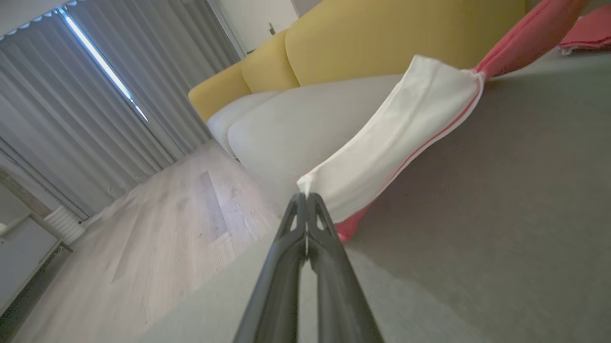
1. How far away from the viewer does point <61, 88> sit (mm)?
2479
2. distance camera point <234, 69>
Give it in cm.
243.5
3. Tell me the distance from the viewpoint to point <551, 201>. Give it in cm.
18.7
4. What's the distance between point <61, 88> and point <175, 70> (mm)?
1245
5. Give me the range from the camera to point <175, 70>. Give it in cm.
292.3
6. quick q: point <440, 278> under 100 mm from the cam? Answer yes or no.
No.
